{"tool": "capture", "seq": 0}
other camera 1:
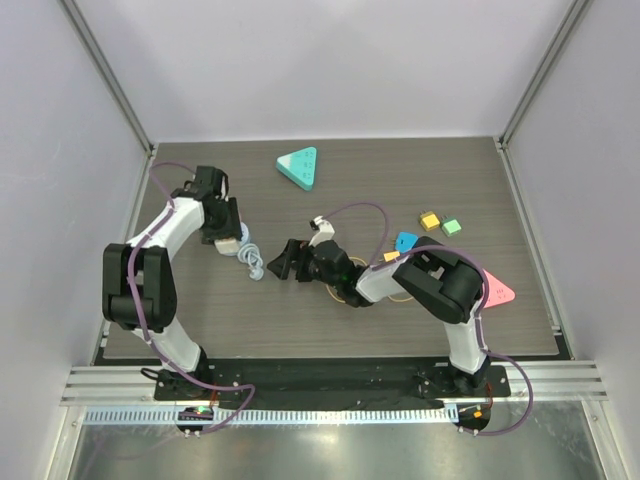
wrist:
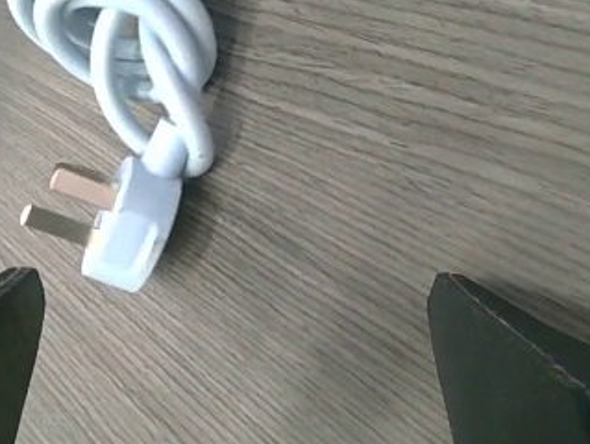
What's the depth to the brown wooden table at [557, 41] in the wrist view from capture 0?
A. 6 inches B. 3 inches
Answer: A
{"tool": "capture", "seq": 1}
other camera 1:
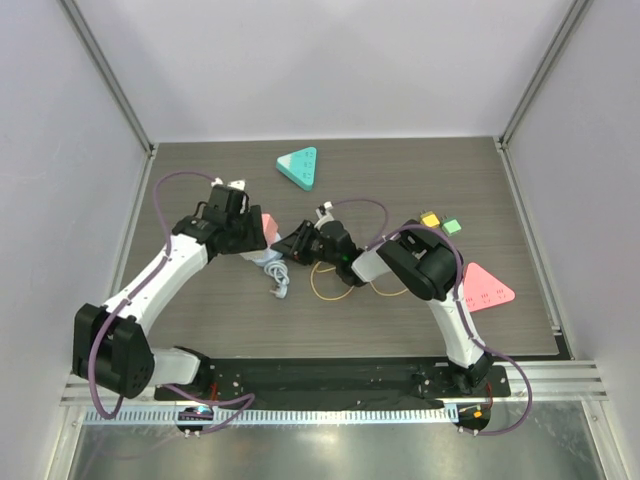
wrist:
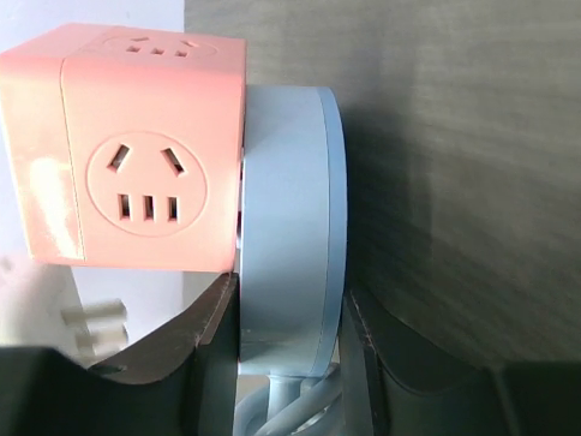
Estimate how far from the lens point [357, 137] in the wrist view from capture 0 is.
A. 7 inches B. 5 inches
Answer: A
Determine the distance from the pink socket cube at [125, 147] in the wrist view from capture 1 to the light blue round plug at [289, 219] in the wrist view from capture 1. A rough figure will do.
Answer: 2 inches.
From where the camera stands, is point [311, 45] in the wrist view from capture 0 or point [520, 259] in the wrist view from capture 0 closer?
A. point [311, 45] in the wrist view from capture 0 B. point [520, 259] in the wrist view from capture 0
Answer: B
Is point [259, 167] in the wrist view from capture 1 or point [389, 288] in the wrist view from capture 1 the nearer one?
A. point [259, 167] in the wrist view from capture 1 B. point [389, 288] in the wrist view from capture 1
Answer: A
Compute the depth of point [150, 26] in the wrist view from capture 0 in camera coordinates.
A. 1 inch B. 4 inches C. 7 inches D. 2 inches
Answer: C
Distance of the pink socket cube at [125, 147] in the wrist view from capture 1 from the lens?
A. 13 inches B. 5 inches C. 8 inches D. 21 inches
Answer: B
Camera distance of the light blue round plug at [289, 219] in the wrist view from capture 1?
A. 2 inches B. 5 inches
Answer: B
